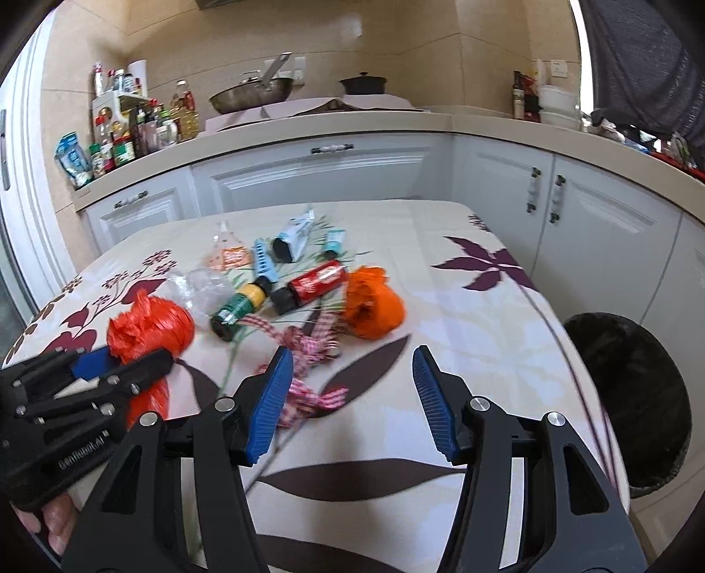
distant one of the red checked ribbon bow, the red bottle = red bottle
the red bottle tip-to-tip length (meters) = 0.070
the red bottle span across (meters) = 0.023
